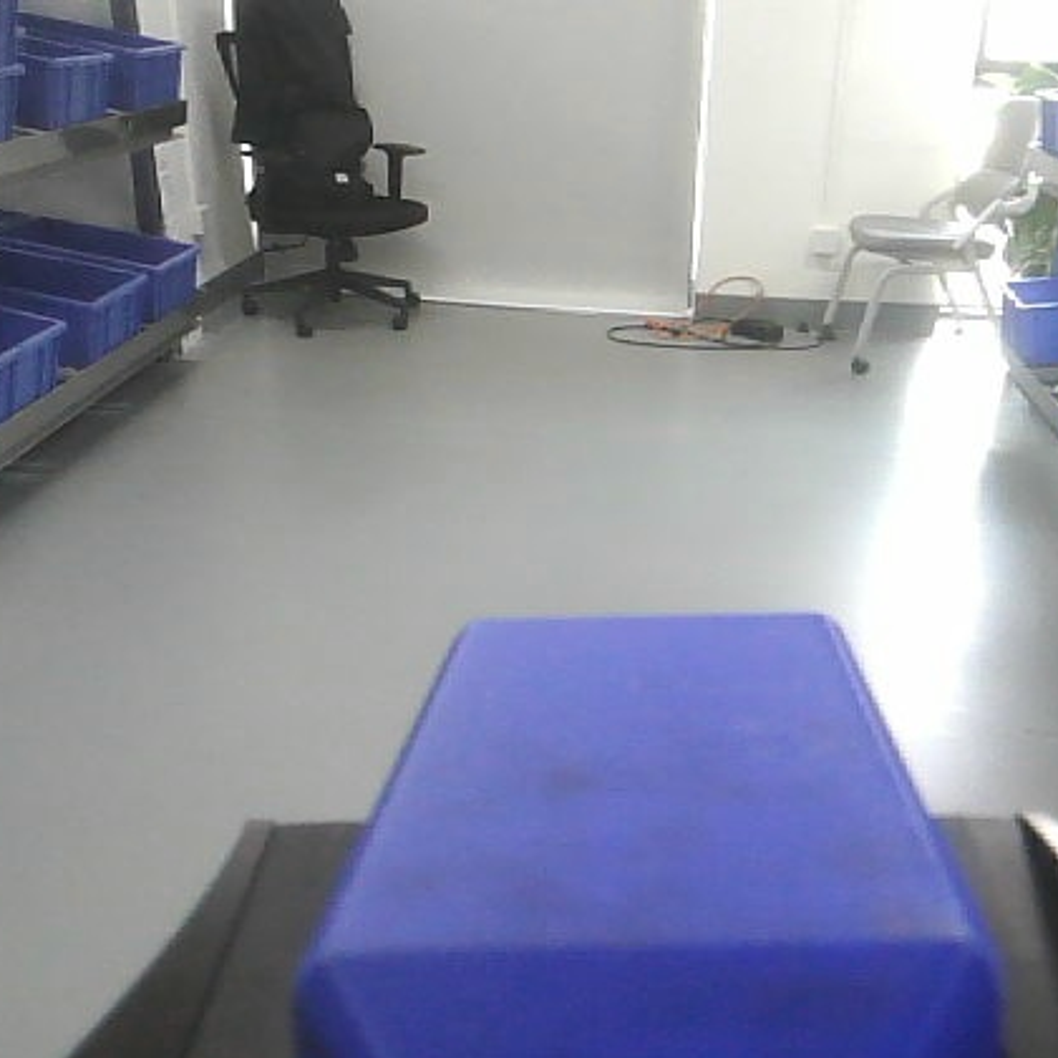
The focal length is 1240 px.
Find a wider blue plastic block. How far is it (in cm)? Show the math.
Position in the image: (651, 955)
Endpoints: (328, 911), (976, 911)
Span in the image = 976 - 328 = 648 px
Physical span: about 3.8 cm
Depth = focal length * physical span / span in the image = 1240 * 3.8 / 648 = 7.3 cm
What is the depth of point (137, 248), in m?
3.37
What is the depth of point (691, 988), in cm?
7.0
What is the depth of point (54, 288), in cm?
308.5
